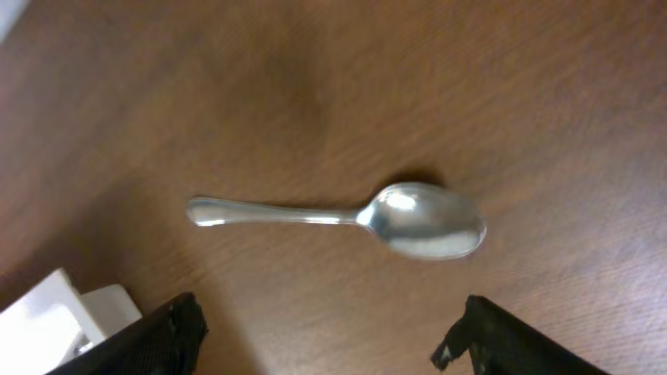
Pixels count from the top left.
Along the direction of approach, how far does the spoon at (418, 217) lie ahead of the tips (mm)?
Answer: It's 92 millimeters.
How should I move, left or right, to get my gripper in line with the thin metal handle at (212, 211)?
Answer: Left, that's it.
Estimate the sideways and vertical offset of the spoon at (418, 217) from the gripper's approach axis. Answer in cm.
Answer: The sideways and vertical offset from the gripper's axis to the spoon at (418, 217) is 4.8 centimeters to the right and 2.2 centimeters down.
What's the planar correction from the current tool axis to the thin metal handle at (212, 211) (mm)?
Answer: Go 84 millimeters to the left and 44 millimeters down.
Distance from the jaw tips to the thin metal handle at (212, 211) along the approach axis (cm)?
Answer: Around 13.6 centimeters to go.
